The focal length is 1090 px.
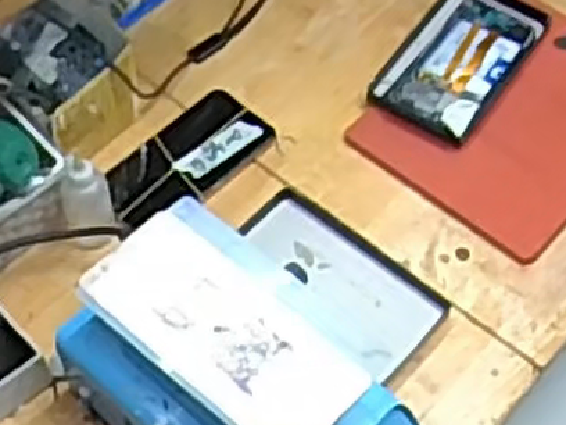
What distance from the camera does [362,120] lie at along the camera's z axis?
921 millimetres

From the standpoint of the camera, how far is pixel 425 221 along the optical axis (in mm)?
877

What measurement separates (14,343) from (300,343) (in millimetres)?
225

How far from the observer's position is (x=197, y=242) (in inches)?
28.52

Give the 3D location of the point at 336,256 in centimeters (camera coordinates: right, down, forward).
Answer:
(4.3, 3.5, 86.4)

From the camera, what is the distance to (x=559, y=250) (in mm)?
861

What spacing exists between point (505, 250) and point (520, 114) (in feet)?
0.407

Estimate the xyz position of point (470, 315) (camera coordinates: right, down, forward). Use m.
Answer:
(0.145, 0.080, 0.833)

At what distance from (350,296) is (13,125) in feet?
0.929

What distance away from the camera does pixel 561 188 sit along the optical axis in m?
0.886

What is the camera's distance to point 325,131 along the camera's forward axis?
925mm

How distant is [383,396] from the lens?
2.346ft

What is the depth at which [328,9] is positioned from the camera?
98.6cm

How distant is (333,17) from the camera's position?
98.1 centimetres

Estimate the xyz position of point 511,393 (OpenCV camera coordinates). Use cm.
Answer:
(17.0, 13.5, 79.8)

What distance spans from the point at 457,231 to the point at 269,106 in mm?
194
